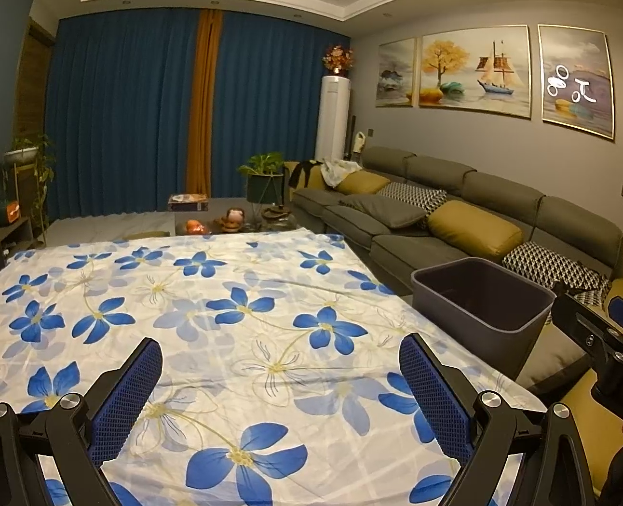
In camera coordinates, pixel (358, 306) has a depth of 46.0 cm.
The distance from the camera to pixel (193, 43) exceeds that to pixel (141, 304) by 202.8 cm.
Along the camera's viewing axis, pixel (284, 259) is 59.1 cm out.
